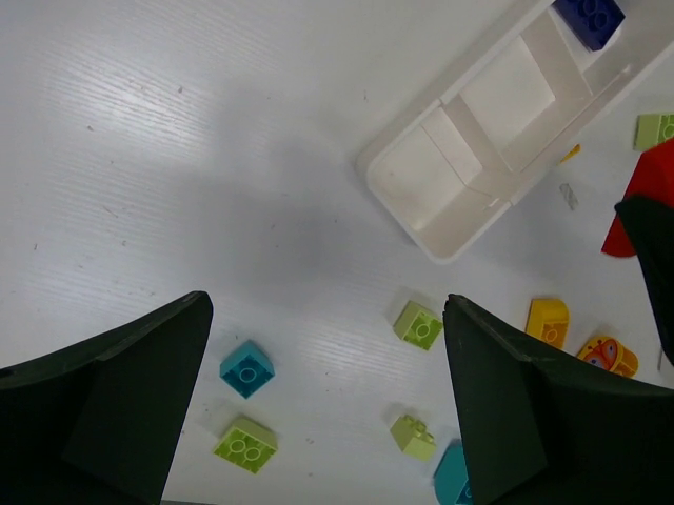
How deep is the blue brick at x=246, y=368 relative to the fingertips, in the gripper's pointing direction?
roughly 5.8 centimeters
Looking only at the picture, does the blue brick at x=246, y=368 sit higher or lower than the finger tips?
lower
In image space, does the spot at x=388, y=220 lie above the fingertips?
yes
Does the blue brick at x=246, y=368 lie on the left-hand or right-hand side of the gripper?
left
